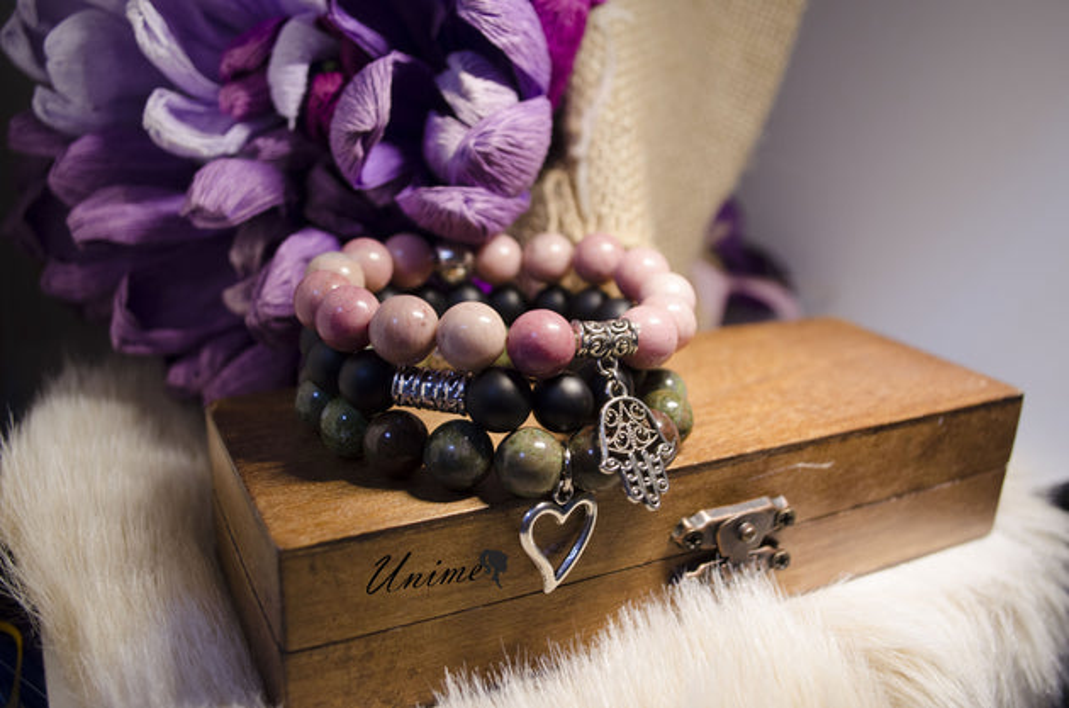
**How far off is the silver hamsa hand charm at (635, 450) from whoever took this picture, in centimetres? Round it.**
Looks like 20 centimetres.

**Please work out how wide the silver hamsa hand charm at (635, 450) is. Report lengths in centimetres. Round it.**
I'd put it at 1 centimetre.

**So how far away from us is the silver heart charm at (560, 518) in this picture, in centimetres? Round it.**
The camera is 20 centimetres from the silver heart charm at (560, 518).

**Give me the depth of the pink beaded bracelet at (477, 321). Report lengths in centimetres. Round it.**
I'd say 20 centimetres.

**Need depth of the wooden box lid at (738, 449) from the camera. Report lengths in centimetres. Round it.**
The camera is 22 centimetres from the wooden box lid at (738, 449).

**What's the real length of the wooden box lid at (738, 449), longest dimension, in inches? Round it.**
That's around 6 inches.

